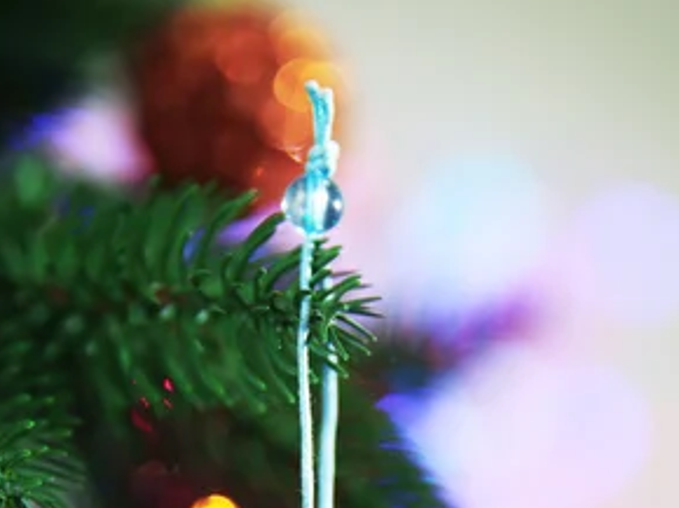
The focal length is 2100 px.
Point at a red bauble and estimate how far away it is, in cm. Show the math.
Position in the image: (230, 97)
Edges: (160, 174), (303, 19)
Apparent size = √((303 − 160)² + (174 − 19)²) = 211 px
Real size ≈ 5.4 cm
Distance = focal length × real size / apparent size = 2100 × 5.4 / 211 = 53.7 cm
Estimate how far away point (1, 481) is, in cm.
31.6
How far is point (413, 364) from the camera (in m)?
0.457
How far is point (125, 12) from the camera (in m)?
0.539
